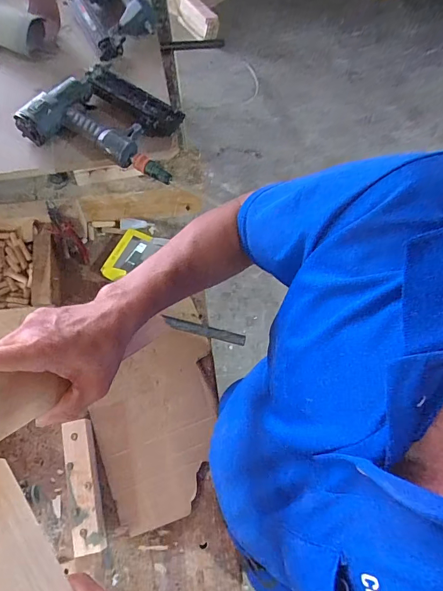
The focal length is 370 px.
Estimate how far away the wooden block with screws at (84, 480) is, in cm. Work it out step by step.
Edge pixels: (74, 421), (91, 555)
Actual size ≈ 22.9 cm
Size in pixels = sqrt((91 - 74)^2 + (555 - 421)^2) = 135 px
Depth = focal length * actual size / size in pixels = 370 * 22.9 / 135 = 62.8 cm
